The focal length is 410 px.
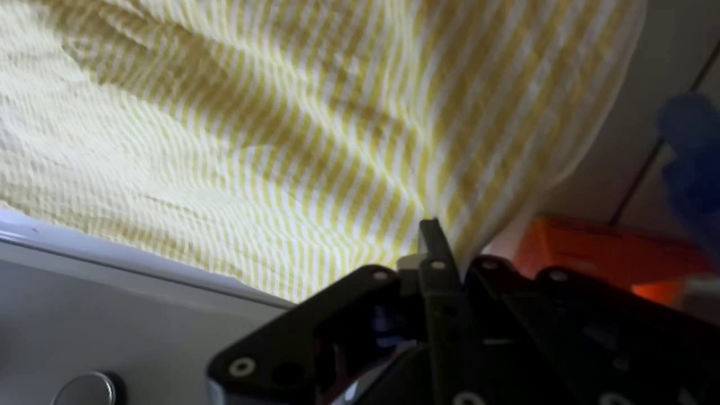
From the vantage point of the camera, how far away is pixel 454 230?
0.145 metres

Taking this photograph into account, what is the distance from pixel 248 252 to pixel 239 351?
0.253 meters

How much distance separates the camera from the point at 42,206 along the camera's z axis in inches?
14.45

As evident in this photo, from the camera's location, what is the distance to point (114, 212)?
1.186 feet

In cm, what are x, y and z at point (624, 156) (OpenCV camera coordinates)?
(17.1, -3.1, 27.0)

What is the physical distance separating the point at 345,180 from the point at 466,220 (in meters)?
0.125

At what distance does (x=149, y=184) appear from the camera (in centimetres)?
33.0

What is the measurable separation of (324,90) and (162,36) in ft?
0.393

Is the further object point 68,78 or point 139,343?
point 139,343

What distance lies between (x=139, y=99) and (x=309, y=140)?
127 millimetres

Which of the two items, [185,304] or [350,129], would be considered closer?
[350,129]

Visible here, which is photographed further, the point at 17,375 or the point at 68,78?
the point at 17,375

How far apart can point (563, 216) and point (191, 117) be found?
26.9 cm

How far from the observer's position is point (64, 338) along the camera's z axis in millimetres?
368

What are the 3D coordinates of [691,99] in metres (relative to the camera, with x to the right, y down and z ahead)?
(0.163, -0.052, 0.205)

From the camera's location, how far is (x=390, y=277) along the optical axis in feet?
0.393

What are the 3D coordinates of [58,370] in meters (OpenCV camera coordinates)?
(-0.263, 0.144, 0.357)

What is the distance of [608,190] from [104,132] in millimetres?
367

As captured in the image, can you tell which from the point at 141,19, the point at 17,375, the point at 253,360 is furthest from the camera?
the point at 17,375

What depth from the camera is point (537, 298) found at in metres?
0.102

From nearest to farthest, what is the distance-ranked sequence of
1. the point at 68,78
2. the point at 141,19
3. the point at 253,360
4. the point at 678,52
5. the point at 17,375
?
the point at 253,360, the point at 678,52, the point at 141,19, the point at 68,78, the point at 17,375

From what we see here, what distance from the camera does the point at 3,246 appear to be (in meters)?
0.406

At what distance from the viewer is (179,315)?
380mm
